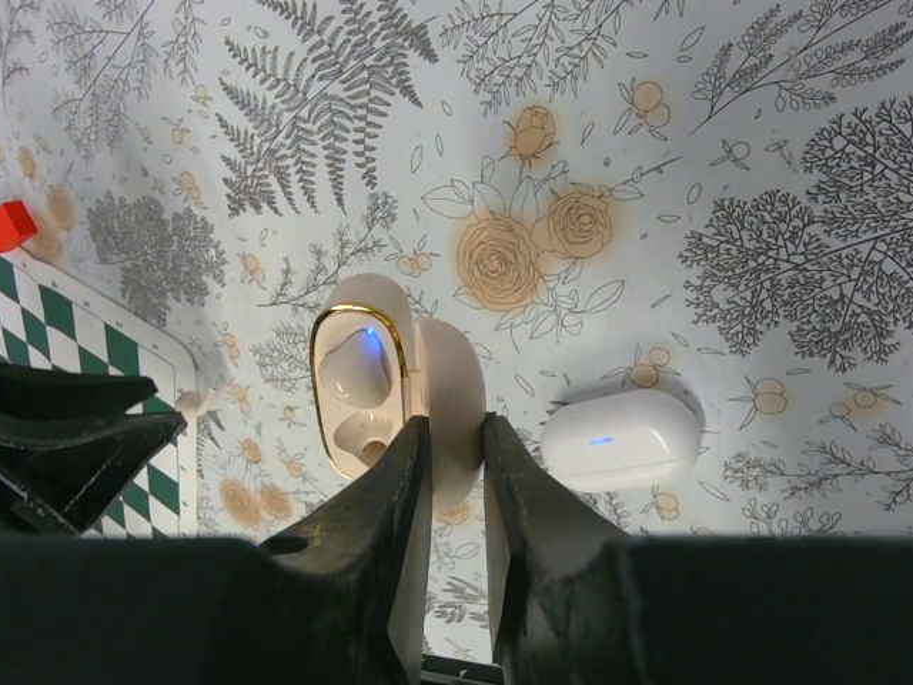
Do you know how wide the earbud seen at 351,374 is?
about 1.6 cm

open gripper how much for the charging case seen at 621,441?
about 3.8 cm

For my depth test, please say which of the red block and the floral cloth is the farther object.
the red block

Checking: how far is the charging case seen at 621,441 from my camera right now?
about 24.2 cm

